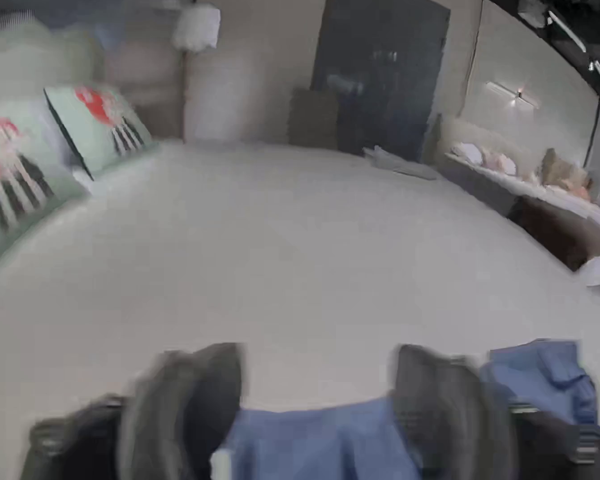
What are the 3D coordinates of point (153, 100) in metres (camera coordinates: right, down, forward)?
(-1.271, -1.166, 1.732)

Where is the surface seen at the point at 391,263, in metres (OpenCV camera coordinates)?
(0.168, 0.045, 0.446)

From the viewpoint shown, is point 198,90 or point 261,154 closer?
point 261,154

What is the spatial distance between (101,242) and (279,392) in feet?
1.436

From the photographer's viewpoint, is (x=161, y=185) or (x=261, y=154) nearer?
(x=161, y=185)

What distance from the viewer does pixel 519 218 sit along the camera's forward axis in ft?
4.676

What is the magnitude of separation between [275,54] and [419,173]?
211.9 cm

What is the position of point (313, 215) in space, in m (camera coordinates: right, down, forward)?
(0.032, -0.058, 0.593)

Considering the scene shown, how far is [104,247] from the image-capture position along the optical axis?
39.4 cm

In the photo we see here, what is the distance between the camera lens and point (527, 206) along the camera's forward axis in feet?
4.421

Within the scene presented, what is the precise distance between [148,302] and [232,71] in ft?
8.811

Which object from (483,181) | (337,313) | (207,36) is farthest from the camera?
(483,181)

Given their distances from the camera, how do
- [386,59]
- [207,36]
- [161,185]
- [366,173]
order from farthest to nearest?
[386,59] → [207,36] → [366,173] → [161,185]

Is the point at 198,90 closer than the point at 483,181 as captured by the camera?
No

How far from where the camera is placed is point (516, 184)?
179.7 centimetres

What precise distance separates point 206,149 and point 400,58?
2.476 m

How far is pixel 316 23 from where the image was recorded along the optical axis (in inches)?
79.44

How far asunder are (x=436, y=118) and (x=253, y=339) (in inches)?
128.15

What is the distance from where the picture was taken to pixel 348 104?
249.1 centimetres

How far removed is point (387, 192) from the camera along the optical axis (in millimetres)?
817

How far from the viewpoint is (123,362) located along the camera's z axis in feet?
0.736

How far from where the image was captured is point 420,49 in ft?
6.996

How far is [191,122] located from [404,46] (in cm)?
249.9
